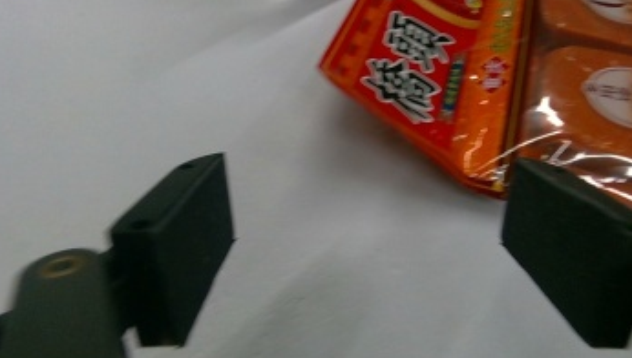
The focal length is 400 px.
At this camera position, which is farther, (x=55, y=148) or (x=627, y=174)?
(x=55, y=148)

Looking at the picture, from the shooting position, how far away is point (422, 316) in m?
0.127

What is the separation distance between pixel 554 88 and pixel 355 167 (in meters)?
0.089

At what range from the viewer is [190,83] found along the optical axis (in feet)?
0.635

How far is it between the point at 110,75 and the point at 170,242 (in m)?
0.155

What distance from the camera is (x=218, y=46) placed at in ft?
0.686

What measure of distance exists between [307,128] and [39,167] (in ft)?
0.361

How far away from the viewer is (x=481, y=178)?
14.5 cm

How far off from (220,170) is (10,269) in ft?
0.326

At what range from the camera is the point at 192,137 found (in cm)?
17.3

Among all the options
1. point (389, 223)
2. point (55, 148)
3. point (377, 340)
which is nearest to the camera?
point (377, 340)

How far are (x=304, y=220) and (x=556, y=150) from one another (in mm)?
99

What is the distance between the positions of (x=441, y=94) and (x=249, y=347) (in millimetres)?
124

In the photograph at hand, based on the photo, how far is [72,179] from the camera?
16.2 centimetres

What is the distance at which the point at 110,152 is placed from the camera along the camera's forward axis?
0.556 feet

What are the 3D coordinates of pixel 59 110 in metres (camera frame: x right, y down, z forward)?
(-0.115, -0.031, 0.184)

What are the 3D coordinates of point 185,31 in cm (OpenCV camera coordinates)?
(-6.9, -7.8, 21.7)

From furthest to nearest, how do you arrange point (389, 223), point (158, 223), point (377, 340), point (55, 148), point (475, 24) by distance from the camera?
point (475, 24) > point (55, 148) > point (389, 223) > point (377, 340) > point (158, 223)

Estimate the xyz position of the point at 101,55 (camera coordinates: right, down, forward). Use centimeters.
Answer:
(-10.7, -6.2, 20.6)

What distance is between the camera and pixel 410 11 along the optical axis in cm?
18.8

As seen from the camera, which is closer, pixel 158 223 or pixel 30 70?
pixel 158 223

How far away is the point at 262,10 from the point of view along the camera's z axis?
227 millimetres

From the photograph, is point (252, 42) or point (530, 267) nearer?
point (530, 267)
